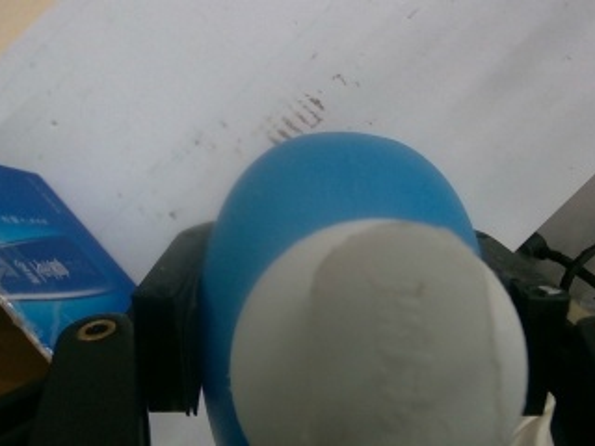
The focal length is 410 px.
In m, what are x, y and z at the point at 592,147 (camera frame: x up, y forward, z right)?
(0.074, 0.396, 0.288)

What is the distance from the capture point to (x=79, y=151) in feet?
1.32

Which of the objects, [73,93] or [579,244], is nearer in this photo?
[73,93]

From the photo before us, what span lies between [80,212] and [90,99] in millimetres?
116

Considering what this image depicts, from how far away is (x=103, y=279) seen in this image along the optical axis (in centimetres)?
34.8

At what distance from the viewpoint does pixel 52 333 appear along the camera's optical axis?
0.25 m

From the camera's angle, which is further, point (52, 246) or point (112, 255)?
point (112, 255)

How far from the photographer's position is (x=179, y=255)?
0.291 ft

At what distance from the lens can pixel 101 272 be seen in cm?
35.6

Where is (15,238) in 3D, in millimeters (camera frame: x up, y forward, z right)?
(-11, 287, -204)

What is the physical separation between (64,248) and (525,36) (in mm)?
472

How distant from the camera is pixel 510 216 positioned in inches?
15.56

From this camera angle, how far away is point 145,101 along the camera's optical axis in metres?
0.40

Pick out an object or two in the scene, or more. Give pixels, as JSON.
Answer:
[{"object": "white cap", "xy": [333, 279]}]

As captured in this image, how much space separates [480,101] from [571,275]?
0.71m

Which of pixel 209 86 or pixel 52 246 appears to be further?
pixel 209 86

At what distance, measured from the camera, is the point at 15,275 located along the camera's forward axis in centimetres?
25.5

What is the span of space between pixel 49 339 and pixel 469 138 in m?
0.39
